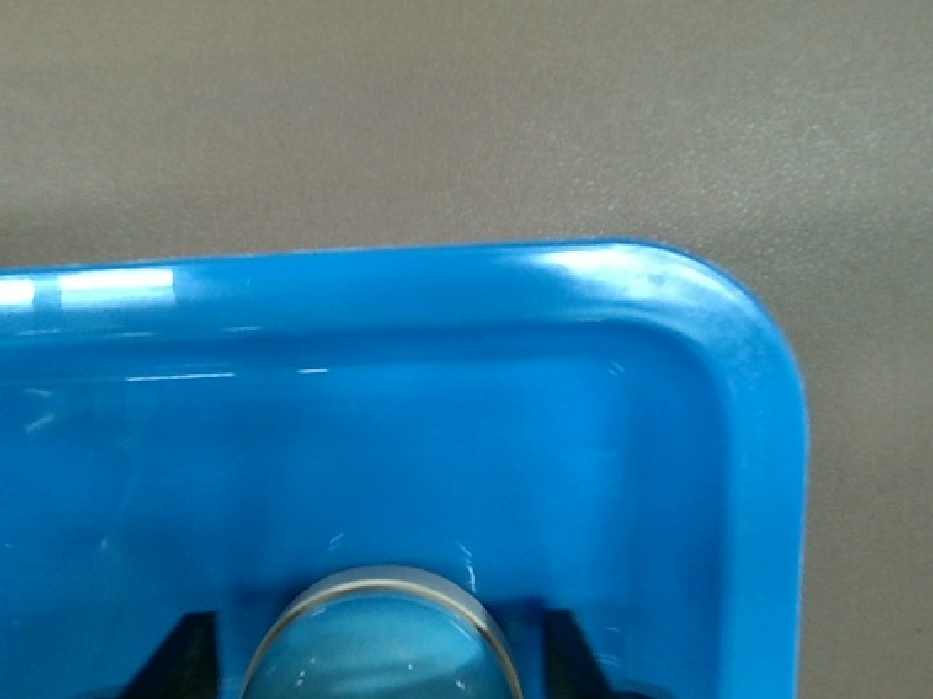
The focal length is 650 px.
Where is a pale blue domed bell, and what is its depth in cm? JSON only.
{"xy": [381, 667], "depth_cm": 12.2}
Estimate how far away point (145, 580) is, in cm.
15.8
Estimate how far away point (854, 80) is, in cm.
13.4
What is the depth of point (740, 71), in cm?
13.5
